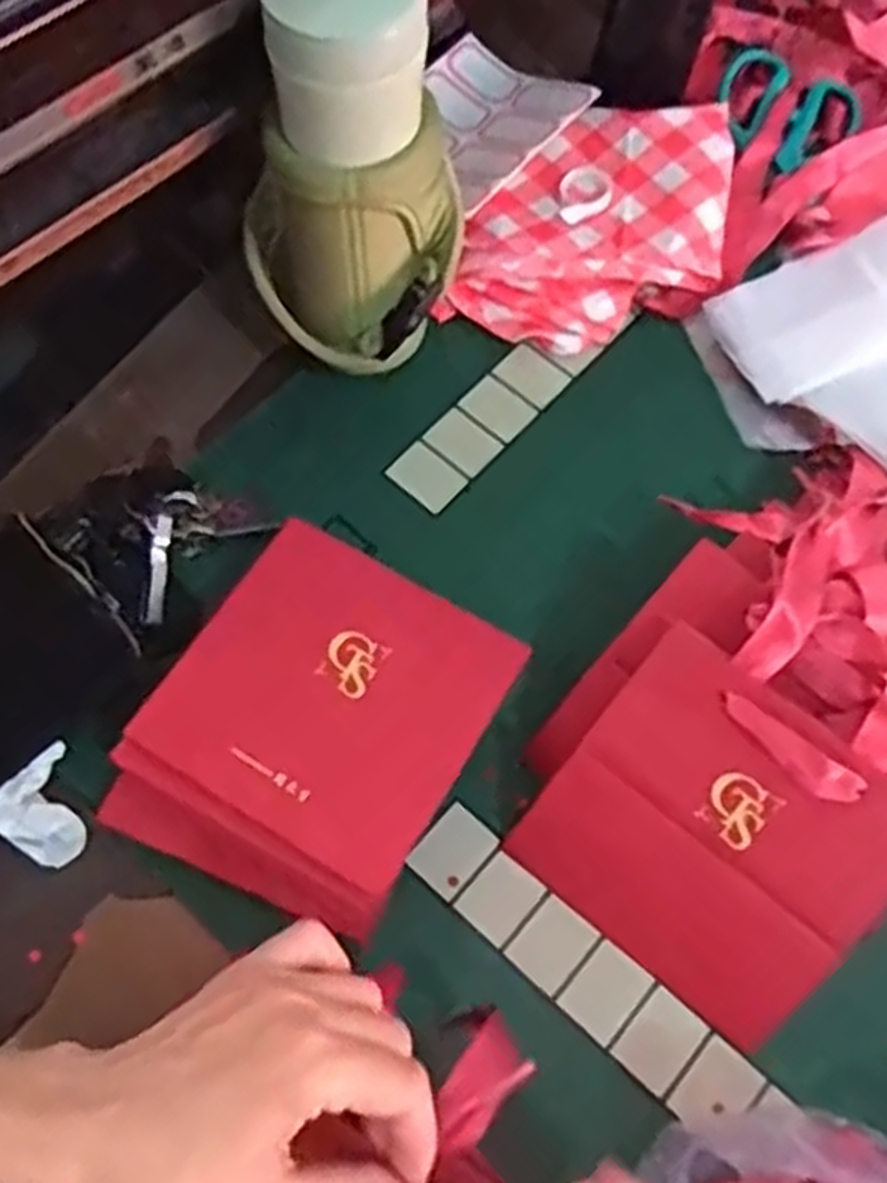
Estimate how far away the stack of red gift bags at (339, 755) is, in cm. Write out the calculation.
Opposite edges: (394, 570), (217, 877)
Actual size: about 16.9 cm
Apparent size = sqrt((394 - 217)^2 + (877 - 570)^2) = 354 px
Focal length: about 1060 px
Depth = focal length * actual size / apparent size = 1060 * 16.9 / 354 = 50.6 cm
